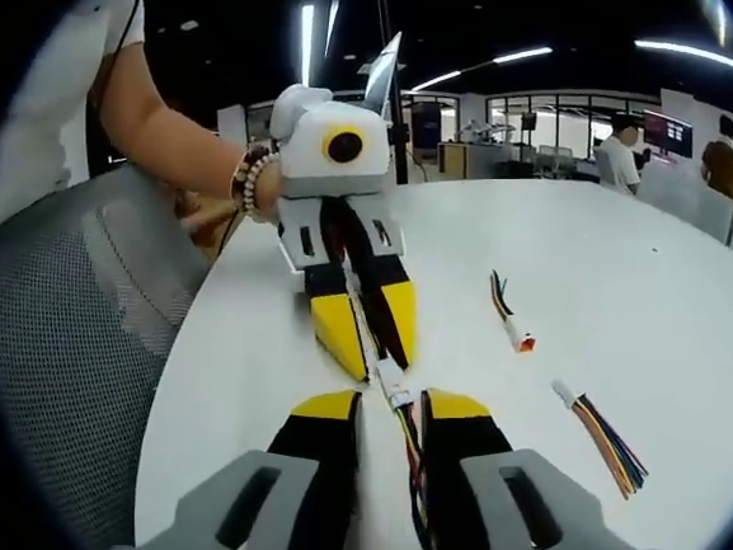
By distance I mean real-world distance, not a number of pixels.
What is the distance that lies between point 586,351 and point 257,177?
289 mm

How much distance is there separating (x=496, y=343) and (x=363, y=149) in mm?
151

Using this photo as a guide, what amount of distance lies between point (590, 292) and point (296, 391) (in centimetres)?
24.2

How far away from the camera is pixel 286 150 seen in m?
0.16

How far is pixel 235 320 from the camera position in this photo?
197 mm

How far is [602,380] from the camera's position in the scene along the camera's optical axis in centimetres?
10.2

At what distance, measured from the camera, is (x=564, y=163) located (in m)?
3.57

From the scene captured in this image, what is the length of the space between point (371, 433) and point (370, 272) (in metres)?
0.09

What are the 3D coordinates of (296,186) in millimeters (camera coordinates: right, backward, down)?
(-48, -172, -60)

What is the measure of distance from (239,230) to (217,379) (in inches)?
13.34

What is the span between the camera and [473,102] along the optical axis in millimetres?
5119

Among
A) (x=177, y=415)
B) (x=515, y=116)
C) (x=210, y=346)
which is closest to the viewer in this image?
(x=177, y=415)

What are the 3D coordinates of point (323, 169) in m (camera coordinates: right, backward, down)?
(-0.029, -0.166, -0.069)

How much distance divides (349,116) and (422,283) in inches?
5.56

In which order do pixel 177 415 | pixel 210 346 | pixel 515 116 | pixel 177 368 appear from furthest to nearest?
pixel 515 116 → pixel 210 346 → pixel 177 368 → pixel 177 415

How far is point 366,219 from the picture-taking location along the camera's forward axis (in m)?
0.19

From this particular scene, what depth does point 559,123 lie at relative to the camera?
3.85 m

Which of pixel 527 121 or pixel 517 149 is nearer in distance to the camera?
pixel 527 121

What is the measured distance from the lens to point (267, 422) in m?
0.12

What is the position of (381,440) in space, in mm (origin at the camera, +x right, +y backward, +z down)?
(6, -105, 75)

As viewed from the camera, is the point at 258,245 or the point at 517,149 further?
the point at 517,149

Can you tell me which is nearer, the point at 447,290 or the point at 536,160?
the point at 447,290

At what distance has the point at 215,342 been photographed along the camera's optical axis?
0.17 meters
